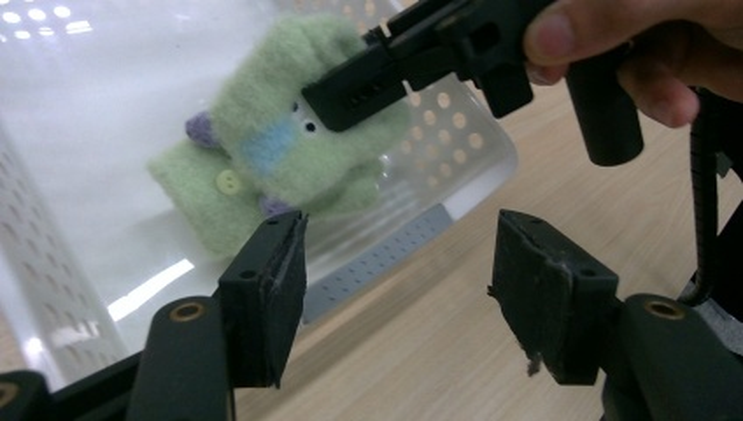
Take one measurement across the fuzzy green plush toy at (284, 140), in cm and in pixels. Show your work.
Real size ≈ 8.0 cm
Edge pixels: (223, 86), (359, 208)
Size in pixels = sqrt((359 - 223)^2 + (208 - 86)^2) = 183 px
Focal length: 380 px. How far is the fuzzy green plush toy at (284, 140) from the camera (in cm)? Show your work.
Depth = focal length * real size / size in pixels = 380 * 8.0 / 183 = 16.6 cm
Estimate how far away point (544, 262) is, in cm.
7.7
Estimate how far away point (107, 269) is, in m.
0.183
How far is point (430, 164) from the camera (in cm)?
24.2
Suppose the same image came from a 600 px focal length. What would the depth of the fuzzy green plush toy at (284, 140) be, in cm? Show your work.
Depth = focal length * real size / size in pixels = 600 * 8.0 / 183 = 26.2 cm
